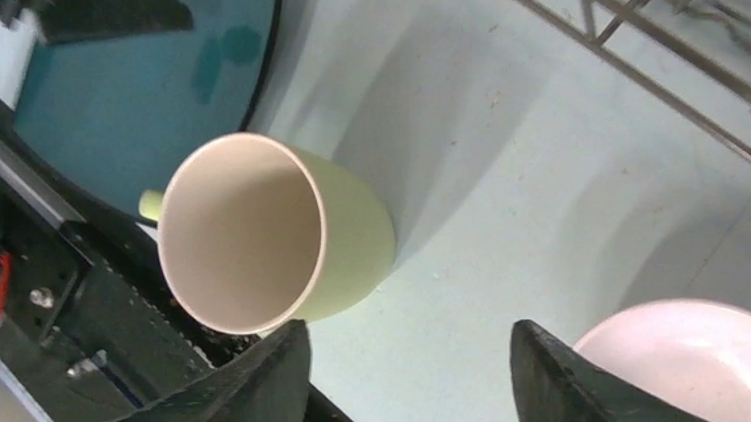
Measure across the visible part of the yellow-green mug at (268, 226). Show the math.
Actual size ≈ 8.0 cm
Edge pixels: (234, 135), (304, 319)
Size in the image = √((304 − 234)² + (319 − 135)²) = 197 px
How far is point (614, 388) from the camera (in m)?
0.095
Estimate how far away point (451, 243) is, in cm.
30.3
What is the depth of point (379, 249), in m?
0.281
